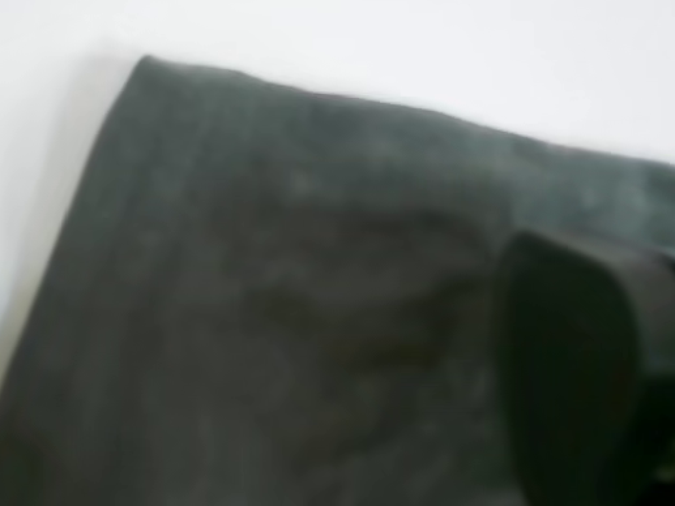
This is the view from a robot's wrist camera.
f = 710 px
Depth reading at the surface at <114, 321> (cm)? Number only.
12.2

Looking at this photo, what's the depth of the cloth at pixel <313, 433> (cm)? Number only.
12.2

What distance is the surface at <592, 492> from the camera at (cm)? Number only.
7.8

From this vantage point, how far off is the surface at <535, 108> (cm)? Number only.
14.5

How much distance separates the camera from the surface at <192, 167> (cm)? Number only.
13.1

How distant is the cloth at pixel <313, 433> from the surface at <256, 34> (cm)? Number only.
7.7

